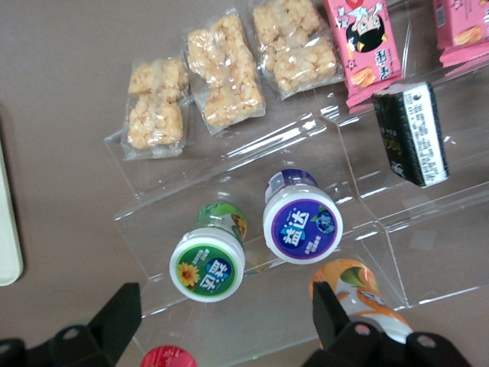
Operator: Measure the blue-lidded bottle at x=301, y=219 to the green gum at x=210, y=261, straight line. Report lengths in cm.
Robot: approx. 7.2 centimeters
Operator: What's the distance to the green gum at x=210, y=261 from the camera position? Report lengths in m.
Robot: approx. 0.213 meters
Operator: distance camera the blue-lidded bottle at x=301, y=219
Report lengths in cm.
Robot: approx. 19.9 centimeters
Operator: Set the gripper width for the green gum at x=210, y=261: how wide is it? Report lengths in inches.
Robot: approx. 2.0 inches
